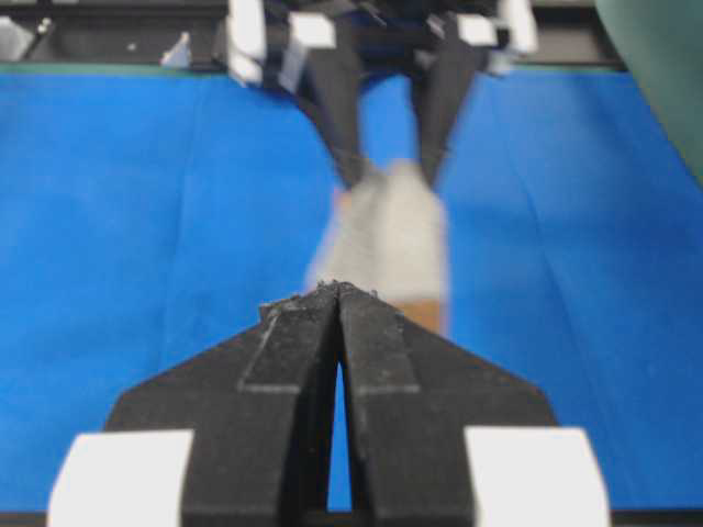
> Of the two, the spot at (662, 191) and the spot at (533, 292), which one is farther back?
spot at (662, 191)
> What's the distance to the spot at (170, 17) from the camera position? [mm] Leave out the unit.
852
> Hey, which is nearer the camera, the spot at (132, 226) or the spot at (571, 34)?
spot at (132, 226)
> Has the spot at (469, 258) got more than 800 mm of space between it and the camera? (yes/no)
no
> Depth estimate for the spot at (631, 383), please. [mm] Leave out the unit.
463
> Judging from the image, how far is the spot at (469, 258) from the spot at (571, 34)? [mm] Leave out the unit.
449
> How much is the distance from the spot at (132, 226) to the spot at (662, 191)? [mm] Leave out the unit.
451
